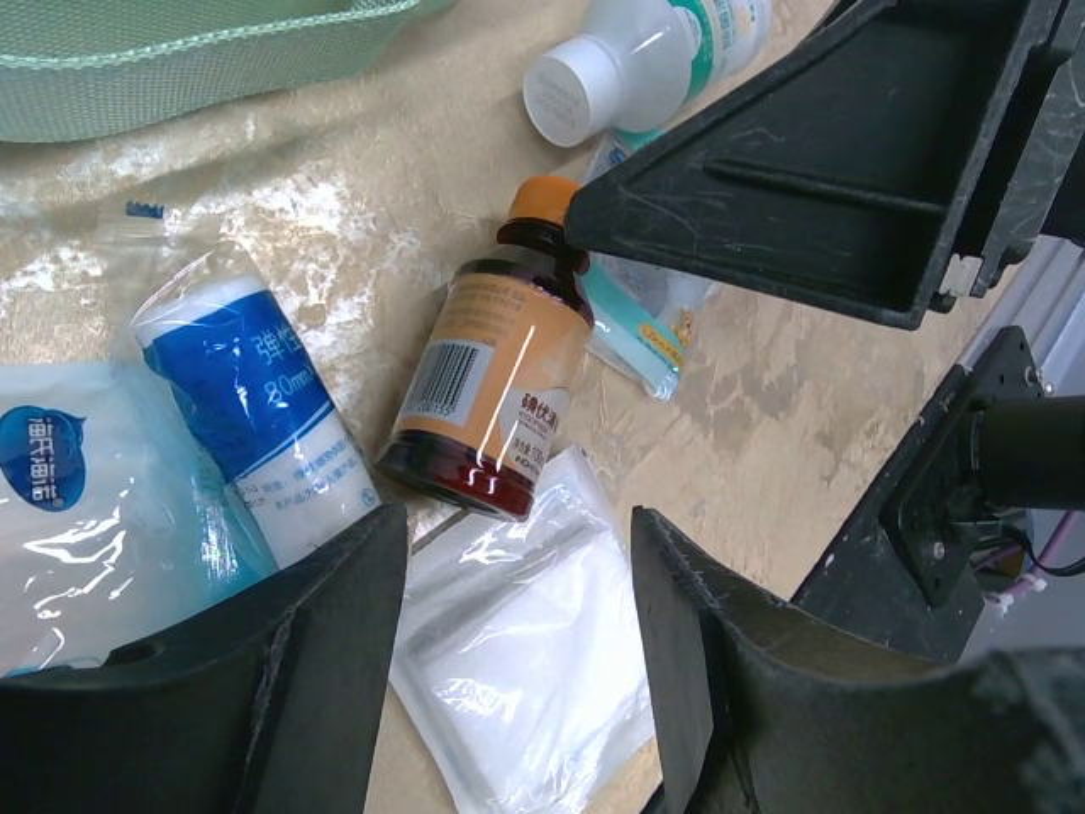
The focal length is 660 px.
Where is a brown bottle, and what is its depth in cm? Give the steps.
Pixel: (484, 407)
Edges: (441, 313), (575, 368)
Span in the image = sqrt((575 - 441)^2 + (368 - 313)^2) = 145 px
Actual span ≈ 4.0 cm
Depth = focal length * actual span / span in the image = 660 * 4.0 / 145 = 18.2 cm
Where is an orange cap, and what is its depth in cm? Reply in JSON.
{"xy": [545, 195], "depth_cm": 18.9}
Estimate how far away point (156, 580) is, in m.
0.146
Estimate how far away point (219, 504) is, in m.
0.157
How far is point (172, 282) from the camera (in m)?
0.163
